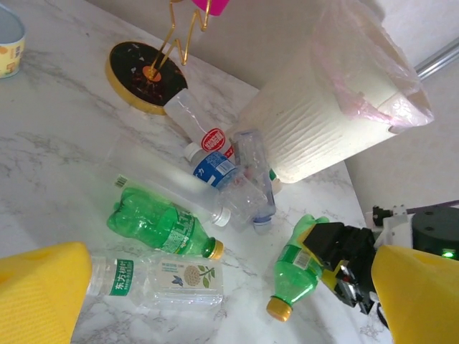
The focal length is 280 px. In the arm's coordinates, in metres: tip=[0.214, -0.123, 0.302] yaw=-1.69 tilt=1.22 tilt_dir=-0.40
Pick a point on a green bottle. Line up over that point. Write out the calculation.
Green bottle: at (144, 216)
Where the gripper would land: (60, 326)
Gap right in the picture ≈ 0.045 m
Gap up in the picture ≈ 0.119 m
Picture right, in the arm's axes = (cos(yaw), sin(yaw)) = (cos(-1.69), sin(-1.69)) = (-0.119, -0.993)
Picture up, in the arm's axes = (-sin(yaw), cos(yaw)) = (0.993, -0.119)
Move = gap right × picture right + gap up × picture up = 0.045 × (-0.119, -0.993) + 0.119 × (0.993, -0.119) = (0.113, -0.059) m
Goal = tip + move = (0.214, -0.123) + (0.113, -0.059) = (0.327, -0.182) m
Distance to move = √(0.113² + (-0.059)²) = 0.127 m
Lined up before the move (within 0.02 m)? 0.127 ≥ 0.02, so no
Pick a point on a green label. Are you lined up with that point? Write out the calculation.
Green label: at (125, 266)
Where the gripper would land: (60, 326)
Gap right in the picture ≈ 0.039 m
Gap up in the picture ≈ 0.060 m
Picture right, in the arm's axes = (cos(yaw), sin(yaw)) = (cos(-1.69), sin(-1.69)) = (-0.119, -0.993)
Picture up, in the arm's axes = (-sin(yaw), cos(yaw)) = (0.993, -0.119)
Move = gap right × picture right + gap up × picture up = 0.039 × (-0.119, -0.993) + 0.060 × (0.993, -0.119) = (0.055, -0.046) m
Goal = tip + move = (0.214, -0.123) + (0.055, -0.046) = (0.269, -0.169) m
Distance to move = √(0.055² + (-0.046)²) = 0.072 m
Lined up (within 0.02 m)? 0.072 ≥ 0.02, so no
